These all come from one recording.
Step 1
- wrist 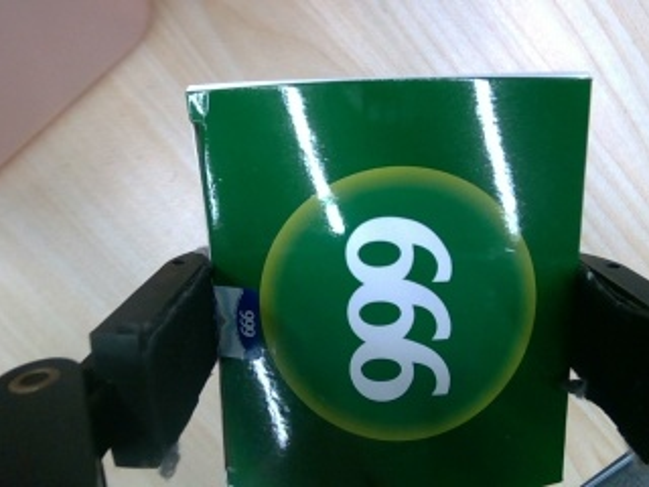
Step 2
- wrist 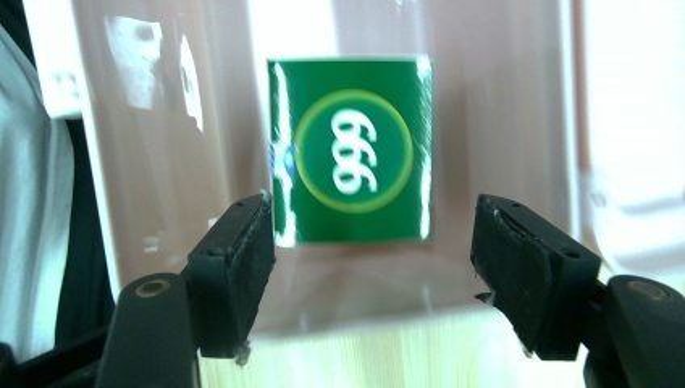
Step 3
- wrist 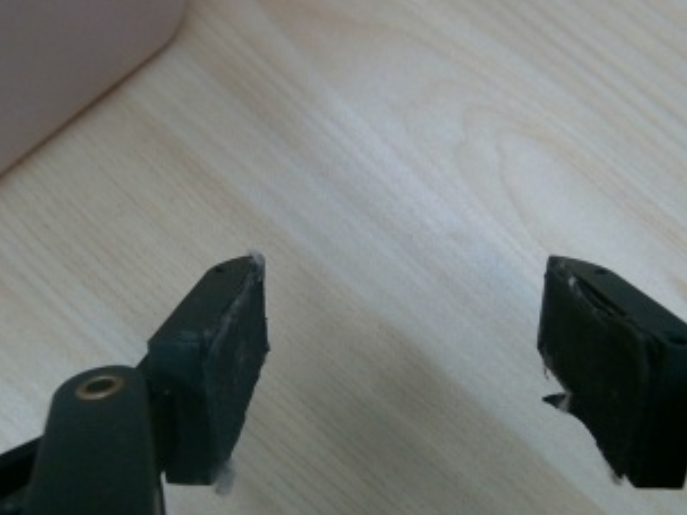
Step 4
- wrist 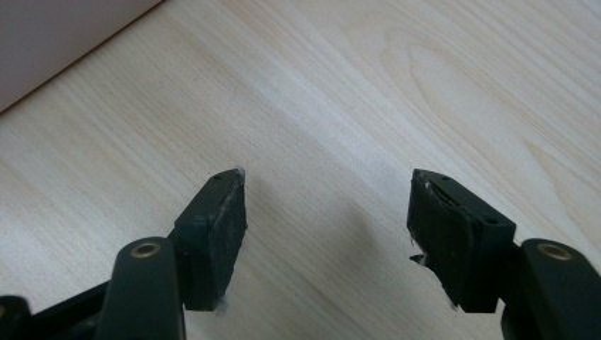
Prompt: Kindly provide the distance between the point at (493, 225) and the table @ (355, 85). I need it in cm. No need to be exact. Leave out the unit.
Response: 9

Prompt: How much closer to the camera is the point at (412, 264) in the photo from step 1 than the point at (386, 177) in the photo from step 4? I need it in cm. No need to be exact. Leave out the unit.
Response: 4

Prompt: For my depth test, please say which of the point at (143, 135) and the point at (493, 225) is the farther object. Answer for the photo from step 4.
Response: point at (143, 135)

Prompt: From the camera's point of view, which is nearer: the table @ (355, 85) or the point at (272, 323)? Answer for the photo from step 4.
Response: point at (272, 323)

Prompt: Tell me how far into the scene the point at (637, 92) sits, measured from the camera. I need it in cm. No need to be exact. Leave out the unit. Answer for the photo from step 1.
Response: 19

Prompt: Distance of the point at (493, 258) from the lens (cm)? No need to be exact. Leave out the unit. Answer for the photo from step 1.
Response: 8

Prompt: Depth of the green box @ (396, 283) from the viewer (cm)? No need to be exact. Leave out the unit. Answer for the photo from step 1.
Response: 8

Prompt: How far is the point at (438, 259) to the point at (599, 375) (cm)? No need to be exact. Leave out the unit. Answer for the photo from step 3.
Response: 7

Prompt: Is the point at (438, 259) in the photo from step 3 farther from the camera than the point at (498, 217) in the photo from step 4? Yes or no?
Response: yes

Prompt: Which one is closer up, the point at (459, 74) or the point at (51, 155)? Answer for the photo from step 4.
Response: point at (51, 155)

